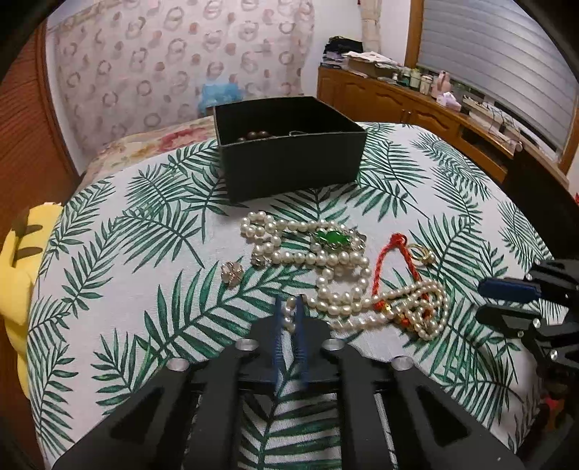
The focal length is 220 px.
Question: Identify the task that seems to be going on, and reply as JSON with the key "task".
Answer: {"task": "picking up jewellery from the table, perhaps to put it in the box"}

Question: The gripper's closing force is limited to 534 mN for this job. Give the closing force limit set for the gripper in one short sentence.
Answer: The closing force limit is 534 mN.

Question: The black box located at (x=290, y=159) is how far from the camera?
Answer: approximately 17 cm

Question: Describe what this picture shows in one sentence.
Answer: Strands of beads and other jewellery lie on a leaf-patterned tablecloth in front of an open box, with black robotic grippers reaching in from the bottom and right.

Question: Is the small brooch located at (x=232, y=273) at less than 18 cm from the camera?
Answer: yes

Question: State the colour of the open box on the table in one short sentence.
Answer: The open box is black.

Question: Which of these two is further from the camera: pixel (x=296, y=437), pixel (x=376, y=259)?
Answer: pixel (x=376, y=259)

